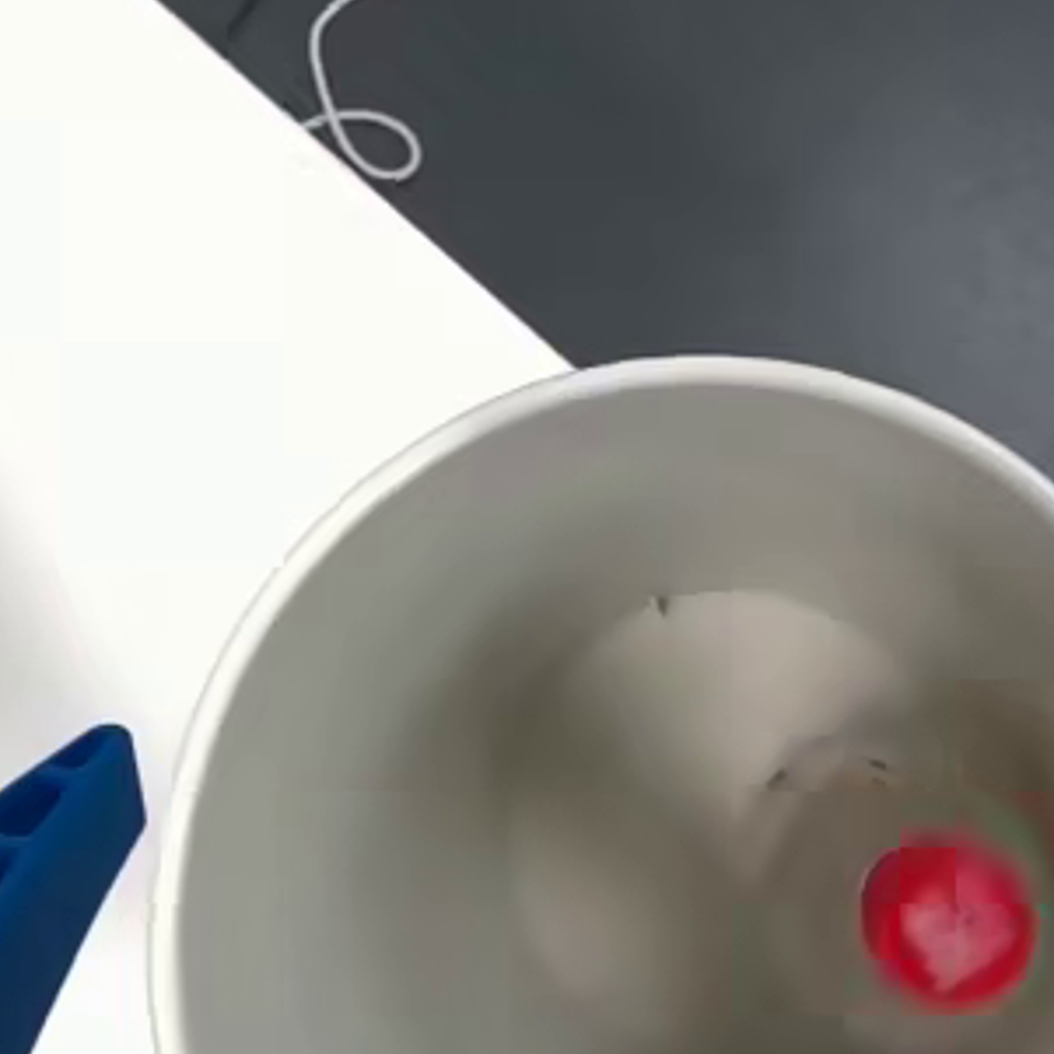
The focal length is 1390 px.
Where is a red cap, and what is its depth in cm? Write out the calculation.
Position in the image: (954, 922)
Opposite edges: (863, 922), (1038, 922)
Span in the image = 1038 − 863 = 175 px
Real span ≈ 3.5 cm
Distance = focal length × real span ÷ span in the image = 1390 × 3.5 ÷ 175 = 27.8 cm
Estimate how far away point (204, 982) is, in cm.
26.6
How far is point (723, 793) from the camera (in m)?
0.471
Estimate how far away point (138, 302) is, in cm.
54.4
